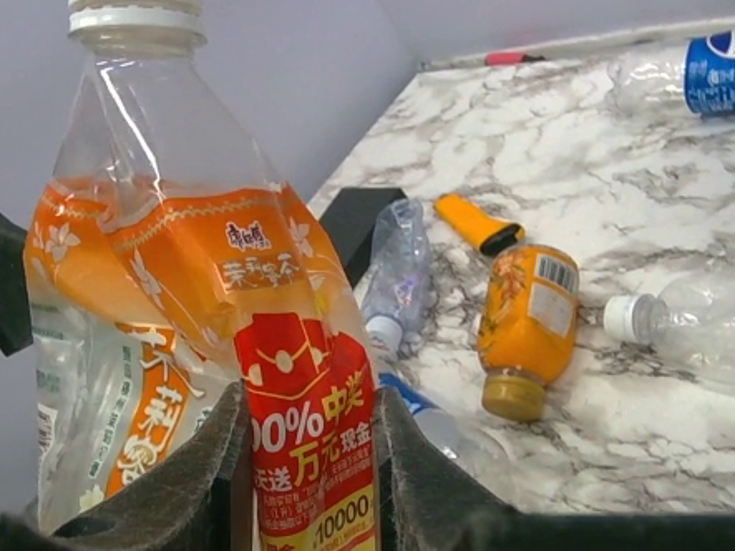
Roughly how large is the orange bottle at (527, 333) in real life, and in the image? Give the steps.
Physical span ~ 12.2 cm
Opposite edges: (509, 419), (546, 245)
Span in pixels = sqrt((546 - 509)**2 + (419 - 245)**2) = 178 px
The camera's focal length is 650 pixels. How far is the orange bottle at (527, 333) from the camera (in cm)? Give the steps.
Depth = focal length * physical span / span in pixels = 650 * 12.2 / 178 = 44.6 cm
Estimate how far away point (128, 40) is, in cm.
15.2
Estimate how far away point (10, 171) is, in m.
0.682
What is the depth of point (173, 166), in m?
0.150
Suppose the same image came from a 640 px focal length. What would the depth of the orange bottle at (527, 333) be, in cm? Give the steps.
Depth = focal length * physical span / span in pixels = 640 * 12.2 / 178 = 43.9 cm
